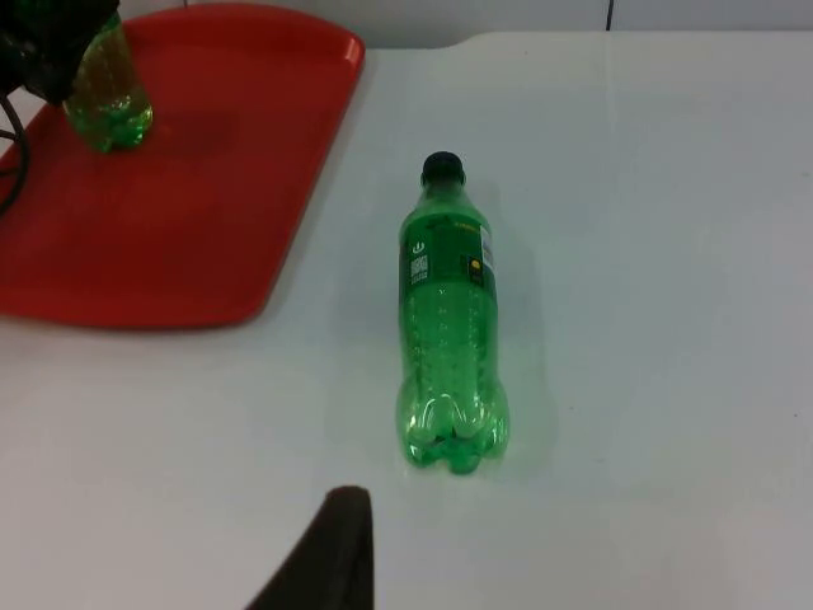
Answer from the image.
The breadth of the bottle at pixel (452,406) is about 5.7 cm.
The black cap has a depth from the camera of 54.6 cm.
In the comparison between the bottle at pixel (452,406) and the red tray, the closer to the camera is the bottle.
